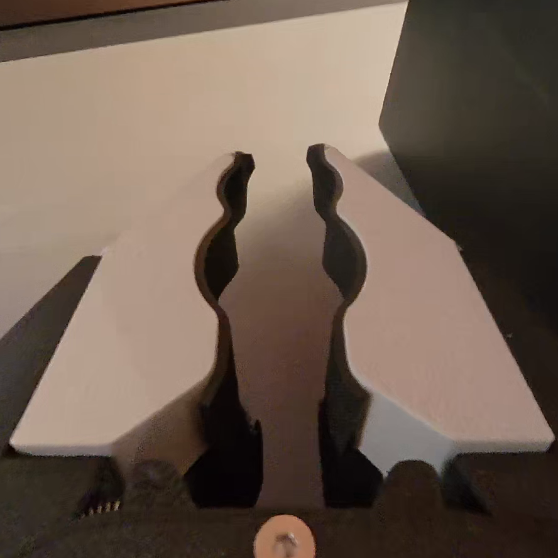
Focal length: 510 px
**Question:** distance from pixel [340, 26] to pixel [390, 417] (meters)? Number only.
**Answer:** 0.275

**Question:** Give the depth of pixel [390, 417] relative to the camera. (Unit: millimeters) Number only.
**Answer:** 71

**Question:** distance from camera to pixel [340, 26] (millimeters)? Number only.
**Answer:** 285

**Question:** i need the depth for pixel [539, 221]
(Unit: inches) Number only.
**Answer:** 5.5

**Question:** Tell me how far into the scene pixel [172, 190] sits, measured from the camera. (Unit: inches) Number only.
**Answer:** 8.7

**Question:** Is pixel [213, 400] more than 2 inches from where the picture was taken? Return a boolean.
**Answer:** true

